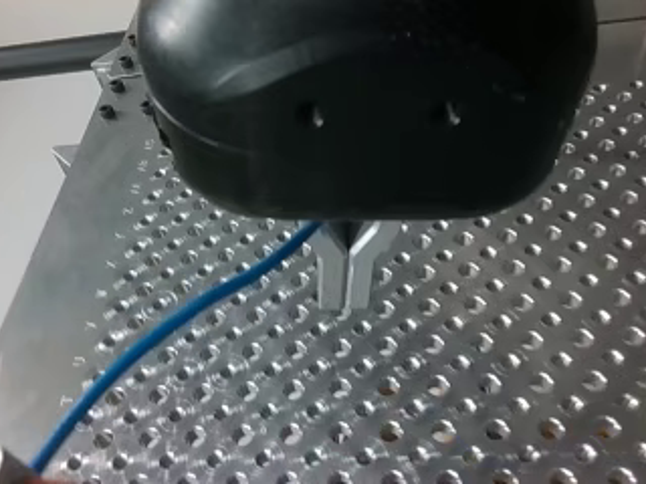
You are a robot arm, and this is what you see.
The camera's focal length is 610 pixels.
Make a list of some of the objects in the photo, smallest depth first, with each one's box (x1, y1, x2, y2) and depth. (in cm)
1. metal bracket: [52, 145, 79, 175]; 42.8 cm
2. metal bracket: [91, 48, 117, 89]; 50.3 cm

